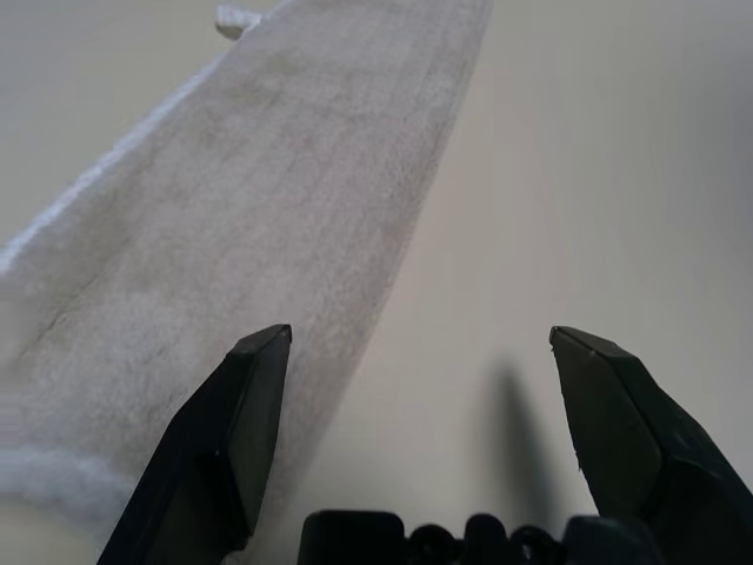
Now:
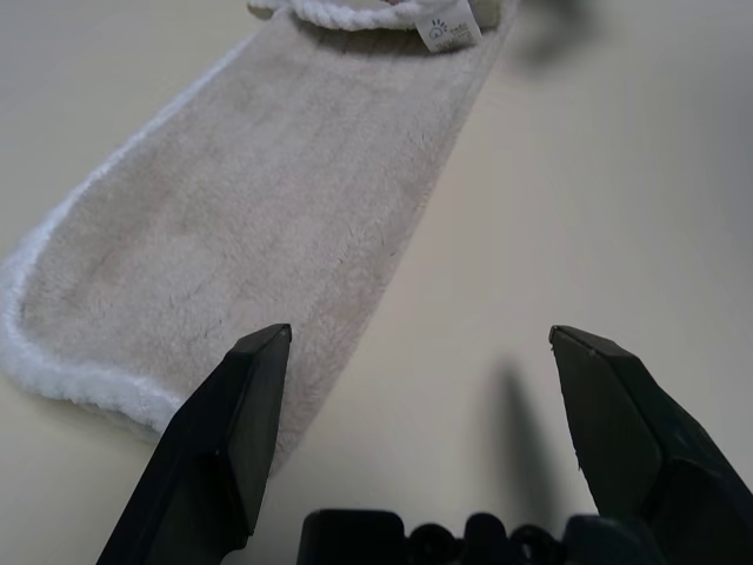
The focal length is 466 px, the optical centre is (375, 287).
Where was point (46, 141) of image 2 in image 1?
out of view
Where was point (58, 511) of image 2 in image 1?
out of view
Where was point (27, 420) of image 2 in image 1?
out of view
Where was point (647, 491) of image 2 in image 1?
on the gripper
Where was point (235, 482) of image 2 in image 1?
on the gripper
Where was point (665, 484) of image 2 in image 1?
on the gripper
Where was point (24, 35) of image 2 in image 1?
out of view
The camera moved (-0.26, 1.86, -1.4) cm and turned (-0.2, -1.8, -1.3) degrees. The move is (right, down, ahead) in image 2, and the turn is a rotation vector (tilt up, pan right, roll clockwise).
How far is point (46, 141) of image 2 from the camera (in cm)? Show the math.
Match in image 1: out of view, so can't triangulate
Depth ≈ 22.3 cm
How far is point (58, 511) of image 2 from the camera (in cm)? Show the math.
Match in image 1: out of view, so can't triangulate
Depth ≈ 13.5 cm
